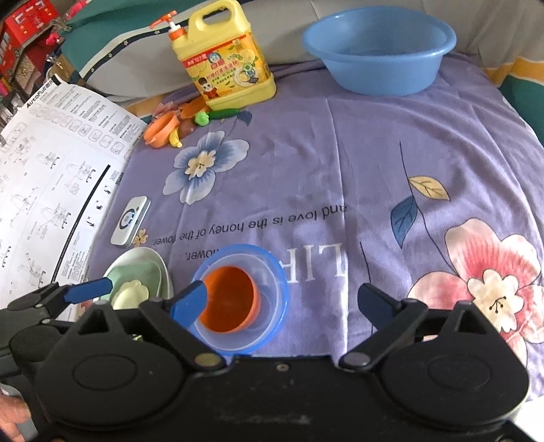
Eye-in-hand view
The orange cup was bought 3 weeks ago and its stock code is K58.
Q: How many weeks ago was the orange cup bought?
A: The orange cup was bought 3 weeks ago.
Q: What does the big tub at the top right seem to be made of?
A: Plastic
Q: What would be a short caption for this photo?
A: Gripper over a flowery purple cloth
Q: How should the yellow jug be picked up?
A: By the handle on top
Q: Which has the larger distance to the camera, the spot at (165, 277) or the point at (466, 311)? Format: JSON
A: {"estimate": "spot at (165, 277)"}
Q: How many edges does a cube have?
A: A cube has 12 edges.
